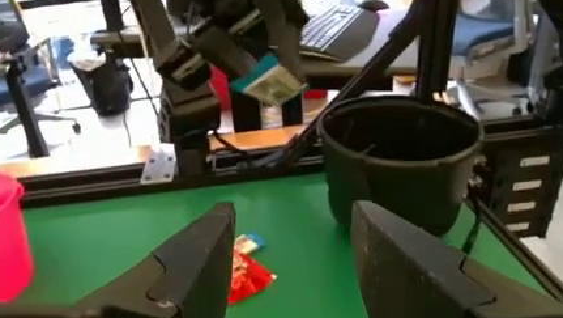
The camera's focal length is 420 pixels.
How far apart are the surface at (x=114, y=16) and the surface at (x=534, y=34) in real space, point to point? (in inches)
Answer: Roughly 96.3 in
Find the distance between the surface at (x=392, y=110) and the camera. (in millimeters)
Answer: Roughly 569 mm
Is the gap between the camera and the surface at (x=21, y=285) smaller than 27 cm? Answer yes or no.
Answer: No
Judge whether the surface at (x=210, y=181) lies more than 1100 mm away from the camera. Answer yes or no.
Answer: No
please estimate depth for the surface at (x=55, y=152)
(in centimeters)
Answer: Roughly 256.9 cm
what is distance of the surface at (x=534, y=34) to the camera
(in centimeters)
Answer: Roughly 255.3 cm
